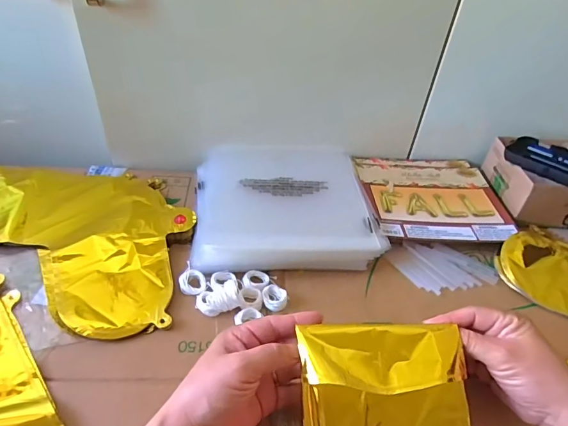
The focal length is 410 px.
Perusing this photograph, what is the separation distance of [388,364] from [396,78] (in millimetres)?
516

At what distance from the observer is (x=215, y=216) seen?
0.507m

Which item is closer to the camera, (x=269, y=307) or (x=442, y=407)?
(x=442, y=407)

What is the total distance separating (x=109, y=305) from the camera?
0.417 meters

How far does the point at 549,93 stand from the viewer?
2.293 feet

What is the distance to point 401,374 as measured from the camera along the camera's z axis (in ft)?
1.063

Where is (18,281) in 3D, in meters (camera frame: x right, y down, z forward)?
(-0.287, 0.074, 0.444)

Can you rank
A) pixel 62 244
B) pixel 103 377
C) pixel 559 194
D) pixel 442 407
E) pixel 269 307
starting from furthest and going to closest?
pixel 559 194
pixel 62 244
pixel 269 307
pixel 103 377
pixel 442 407

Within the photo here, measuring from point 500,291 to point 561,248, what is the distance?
13.4cm

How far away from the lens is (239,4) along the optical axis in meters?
0.692

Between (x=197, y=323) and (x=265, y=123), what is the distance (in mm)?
443

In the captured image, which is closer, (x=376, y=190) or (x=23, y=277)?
(x=23, y=277)

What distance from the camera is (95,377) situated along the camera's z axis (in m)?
0.369

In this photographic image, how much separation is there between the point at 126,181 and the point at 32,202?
0.387 feet

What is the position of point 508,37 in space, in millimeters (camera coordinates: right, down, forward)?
(365, -286, 668)

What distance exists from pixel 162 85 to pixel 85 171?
0.196 meters

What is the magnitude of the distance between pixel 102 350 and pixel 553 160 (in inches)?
23.57

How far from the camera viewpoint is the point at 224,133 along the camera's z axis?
74.5 cm

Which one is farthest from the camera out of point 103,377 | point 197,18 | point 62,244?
point 197,18

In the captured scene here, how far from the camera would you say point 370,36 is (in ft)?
2.276

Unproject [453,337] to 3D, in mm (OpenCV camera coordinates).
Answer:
(145, 106, 351)

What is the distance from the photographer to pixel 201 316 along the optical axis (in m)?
0.424

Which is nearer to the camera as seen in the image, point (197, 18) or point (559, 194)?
point (559, 194)
